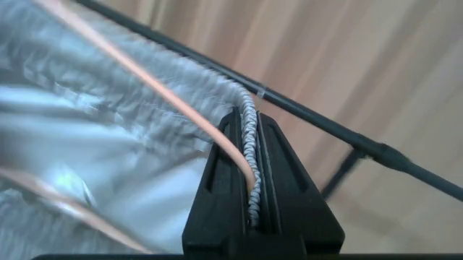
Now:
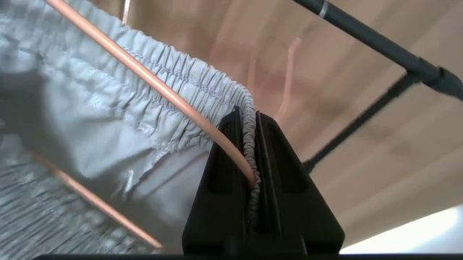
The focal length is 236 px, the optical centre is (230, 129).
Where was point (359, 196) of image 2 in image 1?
out of view
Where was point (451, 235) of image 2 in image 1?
out of view
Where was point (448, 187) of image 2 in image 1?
out of view
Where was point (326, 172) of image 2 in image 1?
out of view
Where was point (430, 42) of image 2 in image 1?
[407, 126]
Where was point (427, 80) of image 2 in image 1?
[371, 154]
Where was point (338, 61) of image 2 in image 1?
[319, 144]
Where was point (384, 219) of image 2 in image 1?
out of view
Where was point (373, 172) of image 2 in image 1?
out of view
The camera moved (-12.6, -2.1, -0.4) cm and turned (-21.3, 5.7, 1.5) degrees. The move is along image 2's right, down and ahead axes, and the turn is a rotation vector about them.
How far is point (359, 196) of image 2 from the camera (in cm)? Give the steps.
Same point in image 1: out of view, so can't triangulate
Depth by eye ~ 100.0 cm
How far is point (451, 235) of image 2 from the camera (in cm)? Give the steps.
Same point in image 1: out of view, so can't triangulate
Depth by eye ~ 82.2 cm
